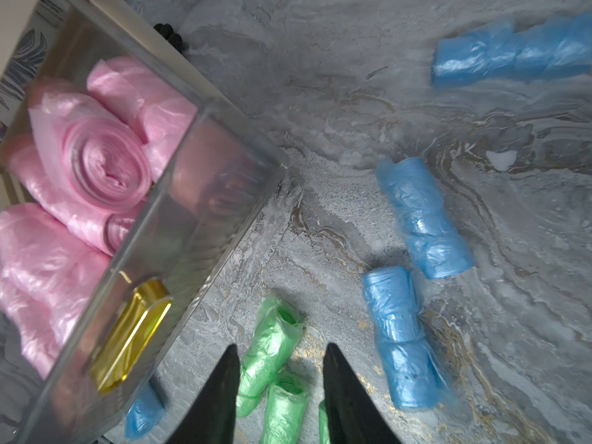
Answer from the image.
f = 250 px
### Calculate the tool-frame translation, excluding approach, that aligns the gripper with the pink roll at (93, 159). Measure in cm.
8.1 centimetres left and 6.1 centimetres up

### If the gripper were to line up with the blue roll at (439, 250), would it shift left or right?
Right

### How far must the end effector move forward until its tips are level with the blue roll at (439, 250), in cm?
10.7 centimetres

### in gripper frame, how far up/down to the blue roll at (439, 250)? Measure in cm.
2.4 centimetres down

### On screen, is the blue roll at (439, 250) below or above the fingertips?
Above

